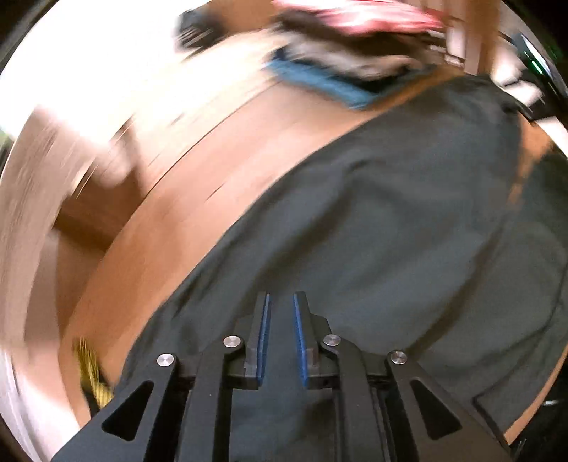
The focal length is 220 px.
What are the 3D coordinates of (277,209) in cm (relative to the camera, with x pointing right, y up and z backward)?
(-0.3, 3.3, -24.5)

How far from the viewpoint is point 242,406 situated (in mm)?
174

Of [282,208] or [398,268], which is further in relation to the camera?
[282,208]

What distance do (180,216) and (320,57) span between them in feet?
1.09

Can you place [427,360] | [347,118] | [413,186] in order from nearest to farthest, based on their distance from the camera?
1. [427,360]
2. [413,186]
3. [347,118]

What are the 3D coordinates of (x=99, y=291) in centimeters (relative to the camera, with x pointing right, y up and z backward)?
(-36.3, -10.6, -32.0)

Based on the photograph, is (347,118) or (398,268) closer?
(398,268)

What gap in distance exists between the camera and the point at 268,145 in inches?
11.66

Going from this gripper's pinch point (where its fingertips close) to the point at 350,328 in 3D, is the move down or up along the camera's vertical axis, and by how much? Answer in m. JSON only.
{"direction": "down", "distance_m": 0.049}

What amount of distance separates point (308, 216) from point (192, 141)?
0.29 m

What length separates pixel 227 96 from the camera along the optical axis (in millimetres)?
400

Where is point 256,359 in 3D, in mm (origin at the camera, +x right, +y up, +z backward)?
(-8, -43, -69)

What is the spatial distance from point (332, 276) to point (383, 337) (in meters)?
0.08

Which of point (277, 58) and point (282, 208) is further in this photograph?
point (277, 58)

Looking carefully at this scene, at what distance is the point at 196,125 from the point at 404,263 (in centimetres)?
44.5

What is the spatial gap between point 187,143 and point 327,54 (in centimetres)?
30.2

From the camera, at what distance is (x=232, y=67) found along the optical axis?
1.567 ft

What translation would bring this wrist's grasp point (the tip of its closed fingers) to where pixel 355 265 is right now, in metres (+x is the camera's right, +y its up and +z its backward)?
(0.076, 0.009, -0.075)

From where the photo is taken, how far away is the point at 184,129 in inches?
15.87

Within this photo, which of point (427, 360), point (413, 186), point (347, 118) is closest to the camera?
point (427, 360)

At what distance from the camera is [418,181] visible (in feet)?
0.70

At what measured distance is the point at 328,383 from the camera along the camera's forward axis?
64 millimetres

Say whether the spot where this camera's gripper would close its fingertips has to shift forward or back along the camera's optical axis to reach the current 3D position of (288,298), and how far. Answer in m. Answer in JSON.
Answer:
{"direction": "forward", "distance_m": 0.077}

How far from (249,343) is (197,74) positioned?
32.26 inches

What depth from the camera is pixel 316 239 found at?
22.3 cm

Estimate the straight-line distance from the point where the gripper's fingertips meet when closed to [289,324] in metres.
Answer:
0.08

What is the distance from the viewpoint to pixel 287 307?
20.3 cm
